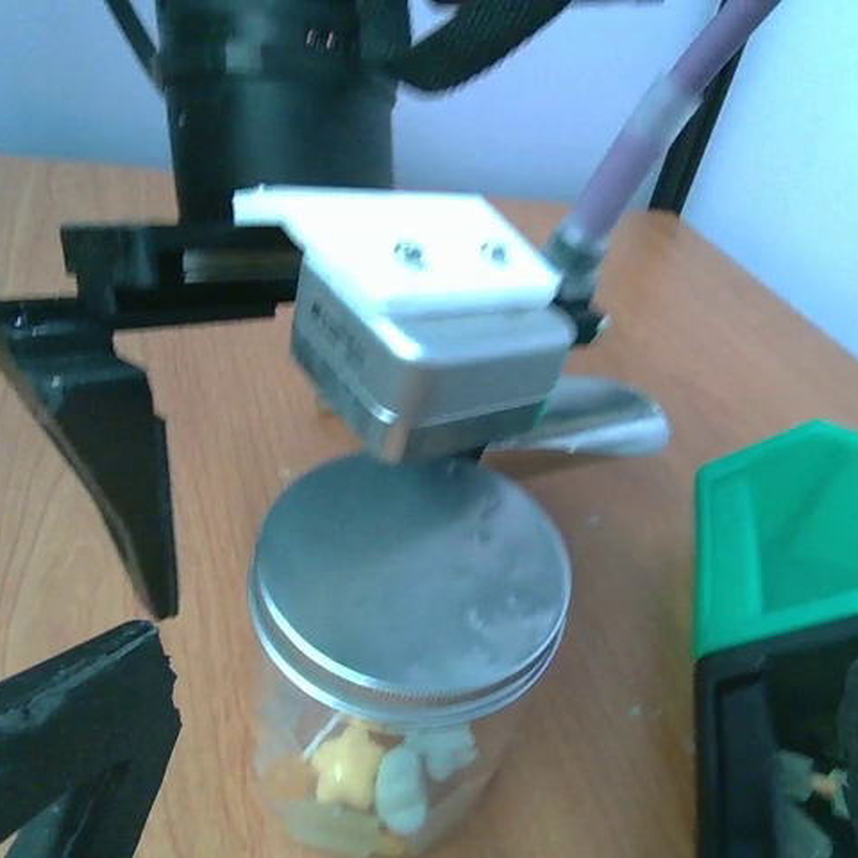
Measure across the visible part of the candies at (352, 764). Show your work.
Real size ~ 1.8 cm
Edge pixels: (312, 755), (378, 771)
Apparent size = sqrt((378 - 312)**2 + (771 - 755)**2) = 68 px
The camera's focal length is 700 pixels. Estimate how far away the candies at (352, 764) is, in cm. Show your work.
Distance from the camera = focal length * real size / apparent size = 700 * 1.8 / 68 = 18.5 cm
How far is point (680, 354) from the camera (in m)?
0.532
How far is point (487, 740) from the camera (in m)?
0.191
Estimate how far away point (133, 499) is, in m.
0.158
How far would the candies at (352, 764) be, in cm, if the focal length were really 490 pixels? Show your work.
Distance from the camera = focal length * real size / apparent size = 490 * 1.8 / 68 = 13.0 cm
